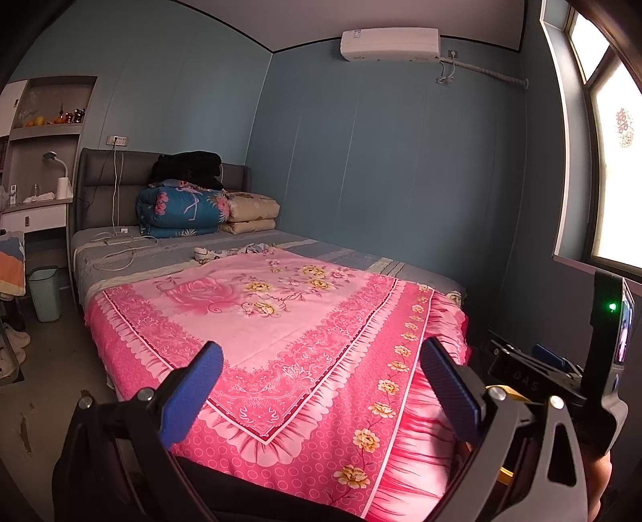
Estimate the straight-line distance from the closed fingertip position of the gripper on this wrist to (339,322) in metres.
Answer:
0.67

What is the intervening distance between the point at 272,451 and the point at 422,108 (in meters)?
2.26

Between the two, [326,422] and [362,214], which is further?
[362,214]

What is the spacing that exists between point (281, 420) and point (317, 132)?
2344 mm

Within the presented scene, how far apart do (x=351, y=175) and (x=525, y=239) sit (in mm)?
1479

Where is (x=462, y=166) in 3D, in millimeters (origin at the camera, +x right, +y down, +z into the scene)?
(1079, -808, 1530)

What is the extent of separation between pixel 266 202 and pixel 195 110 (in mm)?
1247

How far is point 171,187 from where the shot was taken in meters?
1.37

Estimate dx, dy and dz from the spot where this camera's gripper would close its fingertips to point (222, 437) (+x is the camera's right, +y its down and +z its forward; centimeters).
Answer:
(-15.6, 22.8, 17.5)

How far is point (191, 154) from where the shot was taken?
1.51 meters

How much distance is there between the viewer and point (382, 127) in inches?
70.26

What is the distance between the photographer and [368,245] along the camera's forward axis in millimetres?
2031

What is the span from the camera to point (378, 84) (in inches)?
67.08

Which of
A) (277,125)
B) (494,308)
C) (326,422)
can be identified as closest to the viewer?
(326,422)

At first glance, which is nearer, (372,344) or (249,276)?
(372,344)

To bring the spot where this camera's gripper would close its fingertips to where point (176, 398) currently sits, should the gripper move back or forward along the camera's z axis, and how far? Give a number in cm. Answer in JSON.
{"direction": "back", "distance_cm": 5.7}

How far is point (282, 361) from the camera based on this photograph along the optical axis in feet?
1.81

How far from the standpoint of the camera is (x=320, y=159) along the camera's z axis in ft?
6.96

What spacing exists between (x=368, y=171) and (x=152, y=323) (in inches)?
74.60

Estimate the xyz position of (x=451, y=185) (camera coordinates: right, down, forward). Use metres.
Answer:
(0.990, -0.664, 1.609)

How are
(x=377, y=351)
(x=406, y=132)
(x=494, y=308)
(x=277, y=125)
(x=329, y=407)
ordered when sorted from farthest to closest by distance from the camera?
(x=277, y=125)
(x=406, y=132)
(x=494, y=308)
(x=377, y=351)
(x=329, y=407)

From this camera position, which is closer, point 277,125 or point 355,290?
point 355,290

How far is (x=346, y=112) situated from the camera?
75.23 inches

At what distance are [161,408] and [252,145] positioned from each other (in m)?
2.97

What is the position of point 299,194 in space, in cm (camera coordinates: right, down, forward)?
(-20.9, -75.9, 229.2)

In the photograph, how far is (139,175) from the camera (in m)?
1.46

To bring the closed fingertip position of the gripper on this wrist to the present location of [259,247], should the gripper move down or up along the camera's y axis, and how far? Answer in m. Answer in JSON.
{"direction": "up", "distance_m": 0.186}
